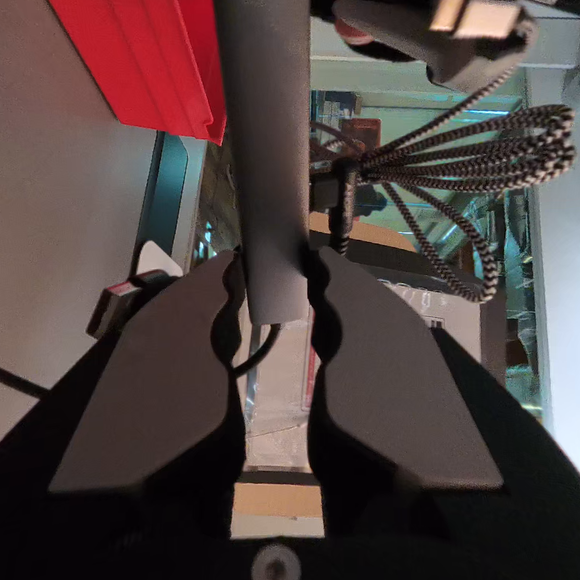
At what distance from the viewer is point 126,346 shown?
90 millimetres

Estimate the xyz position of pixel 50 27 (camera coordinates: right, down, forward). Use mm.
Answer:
(-178, -194, 303)

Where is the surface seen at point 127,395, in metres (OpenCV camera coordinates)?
(-0.030, 0.020, 0.078)

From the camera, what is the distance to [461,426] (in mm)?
74

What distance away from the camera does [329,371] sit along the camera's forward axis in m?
0.084

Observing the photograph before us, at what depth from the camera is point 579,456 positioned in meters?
2.541

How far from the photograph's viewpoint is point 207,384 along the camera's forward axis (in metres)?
0.081

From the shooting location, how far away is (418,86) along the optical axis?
3.433 metres

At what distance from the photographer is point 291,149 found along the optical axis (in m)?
0.108

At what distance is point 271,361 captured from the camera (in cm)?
46.0

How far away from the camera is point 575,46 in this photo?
9.969 feet

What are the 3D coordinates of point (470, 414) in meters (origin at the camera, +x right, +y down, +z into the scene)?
(0.032, 0.022, 0.076)
